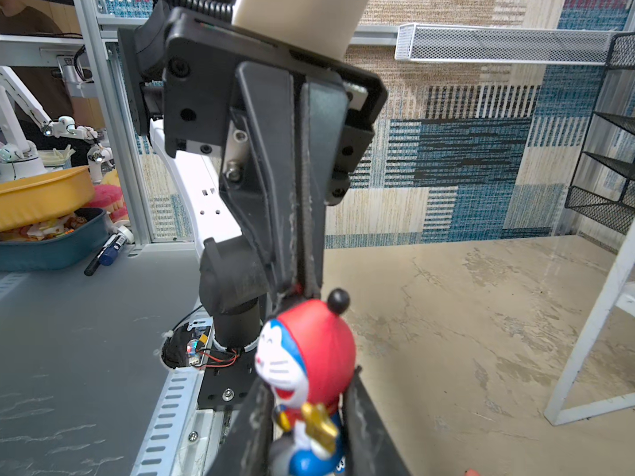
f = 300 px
[request] what in-plane offset gets the end effector aligned with the red-hooded toy near 315,353 in the wrist cam view
[reply] right by 0.1 inches; up by 0.9 inches
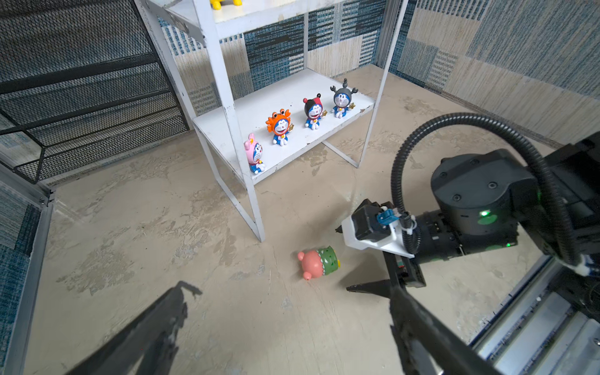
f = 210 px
[request] what in-plane offset gets the end effector aligned with the small figures near 280,127 in the wrist cam view
[reply] left by 0.3 inches; up by 0.6 inches
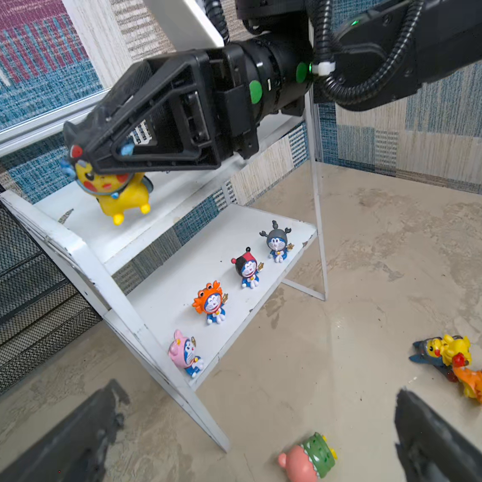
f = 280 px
[request] what in-plane offset gets the end effector aligned with the pink-and-green toy near 305,461 in the wrist cam view
[reply] right by 2.4 inches; down by 11.1 inches
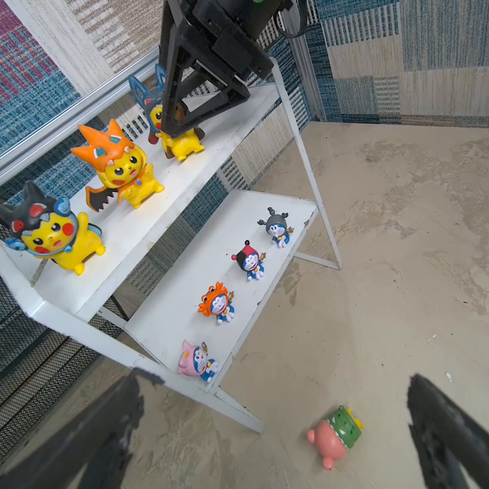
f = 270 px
[request] what in-plane offset gets the end effector aligned with the pink-and-green toy near 334,431 in the wrist cam view
[reply] right by 3.0 inches; down by 10.6 inches
